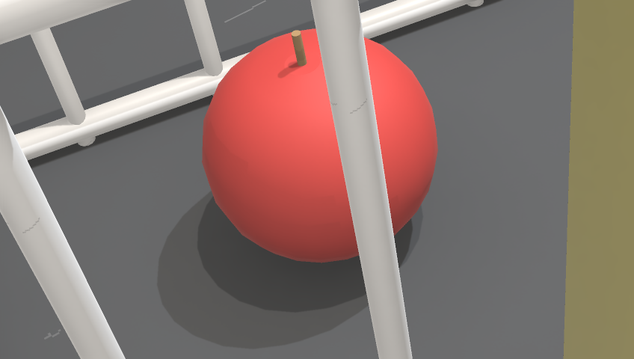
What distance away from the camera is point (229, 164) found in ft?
0.926

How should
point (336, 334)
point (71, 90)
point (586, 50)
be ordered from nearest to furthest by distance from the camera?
point (586, 50) < point (336, 334) < point (71, 90)

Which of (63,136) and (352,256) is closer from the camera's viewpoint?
(352,256)

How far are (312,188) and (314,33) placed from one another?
0.048 m

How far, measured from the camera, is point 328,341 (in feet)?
0.970

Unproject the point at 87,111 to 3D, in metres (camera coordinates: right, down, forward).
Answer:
(-0.079, -0.023, 0.363)

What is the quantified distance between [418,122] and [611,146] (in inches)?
5.28

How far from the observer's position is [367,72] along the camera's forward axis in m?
0.153

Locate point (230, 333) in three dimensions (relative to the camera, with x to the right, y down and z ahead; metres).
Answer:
(-0.025, 0.044, 0.303)

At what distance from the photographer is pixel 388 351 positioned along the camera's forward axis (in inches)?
7.87

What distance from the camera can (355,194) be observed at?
0.169 meters

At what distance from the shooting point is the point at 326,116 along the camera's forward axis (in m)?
0.273

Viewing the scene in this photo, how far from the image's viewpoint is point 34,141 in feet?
1.174

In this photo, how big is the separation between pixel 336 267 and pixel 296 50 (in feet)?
0.230

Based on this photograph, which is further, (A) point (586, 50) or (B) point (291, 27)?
(B) point (291, 27)

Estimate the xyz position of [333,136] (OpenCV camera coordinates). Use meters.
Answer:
(0.004, -0.011, 0.272)

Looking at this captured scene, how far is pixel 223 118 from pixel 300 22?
12.0 centimetres

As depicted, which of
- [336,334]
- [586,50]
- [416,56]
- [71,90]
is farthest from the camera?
[416,56]

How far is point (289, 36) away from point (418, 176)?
0.054 metres

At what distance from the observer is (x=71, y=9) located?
12.6 cm

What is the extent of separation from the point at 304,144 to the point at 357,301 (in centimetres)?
5.6

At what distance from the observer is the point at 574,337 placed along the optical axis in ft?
0.664
